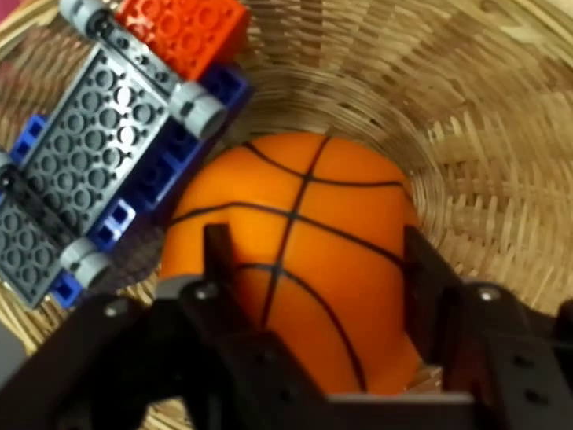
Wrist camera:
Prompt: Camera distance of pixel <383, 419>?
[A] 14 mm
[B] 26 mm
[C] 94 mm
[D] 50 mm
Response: C

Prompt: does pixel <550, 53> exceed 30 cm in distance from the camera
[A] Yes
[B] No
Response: B

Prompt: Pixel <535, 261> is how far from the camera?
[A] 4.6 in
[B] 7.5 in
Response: B

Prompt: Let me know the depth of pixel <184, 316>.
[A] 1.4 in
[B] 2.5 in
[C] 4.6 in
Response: C

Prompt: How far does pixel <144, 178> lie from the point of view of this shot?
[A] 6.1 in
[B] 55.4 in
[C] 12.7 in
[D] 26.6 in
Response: A

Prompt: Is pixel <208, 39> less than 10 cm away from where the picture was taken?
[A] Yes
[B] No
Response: B

